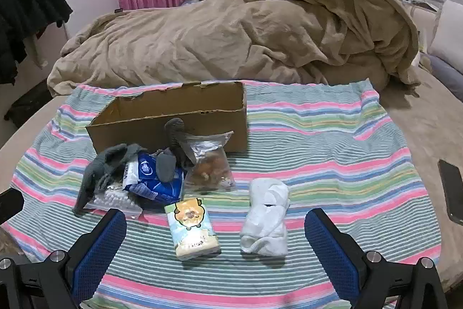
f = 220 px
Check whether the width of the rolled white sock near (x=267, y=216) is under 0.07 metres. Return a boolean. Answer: true
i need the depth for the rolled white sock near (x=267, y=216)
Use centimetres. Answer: ~21.6 centimetres
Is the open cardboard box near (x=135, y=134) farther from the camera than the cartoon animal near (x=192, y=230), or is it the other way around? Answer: the open cardboard box
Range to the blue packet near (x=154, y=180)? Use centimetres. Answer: ~25.2 centimetres
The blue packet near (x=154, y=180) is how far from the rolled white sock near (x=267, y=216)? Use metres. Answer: ~0.135 metres
